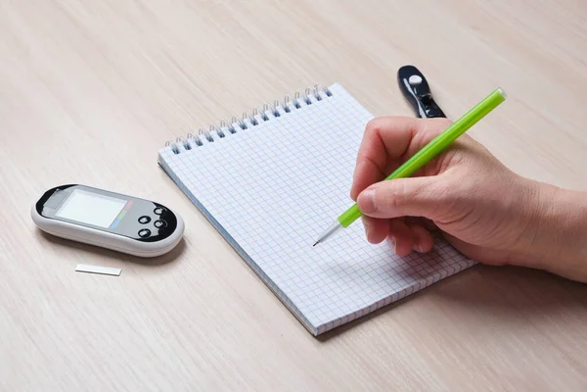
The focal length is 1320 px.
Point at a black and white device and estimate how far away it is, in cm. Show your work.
Position in the image: (109, 220)
Opposite edges: (32, 206), (181, 235)
Apparent size = √((181 - 32)² + (235 - 206)²) = 152 px
Actual size ≈ 9.8 cm
Distance from the camera = focal length · actual size / apparent size = 1320 · 9.8 / 152 = 85.1 cm
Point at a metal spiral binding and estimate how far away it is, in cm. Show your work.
Position in the image: (251, 120)
Opposite edges: (171, 149), (330, 90)
Apparent size = √((330 - 171)² + (149 - 90)²) = 170 px
Actual size ≈ 12.1 cm
Distance from the camera = focal length · actual size / apparent size = 1320 · 12.1 / 170 = 94.0 cm
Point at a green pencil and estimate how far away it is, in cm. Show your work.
Position in the image: (425, 155)
Opposite edges: (313, 245), (503, 92)
Apparent size = √((503 - 313)² + (245 - 92)²) = 244 px
Actual size ≈ 15.5 cm
Distance from the camera = focal length · actual size / apparent size = 1320 · 15.5 / 244 = 83.9 cm
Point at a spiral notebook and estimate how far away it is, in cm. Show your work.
Position in the image: (296, 204)
Opposite edges: (220, 124), (393, 301)
Apparent size = √((393 - 220)² + (301 - 124)²) = 248 px
Actual size ≈ 16.6 cm
Distance from the camera = focal length · actual size / apparent size = 1320 · 16.6 / 248 = 88.4 cm
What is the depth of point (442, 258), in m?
0.862
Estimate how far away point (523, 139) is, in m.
0.952
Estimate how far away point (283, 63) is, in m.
1.011
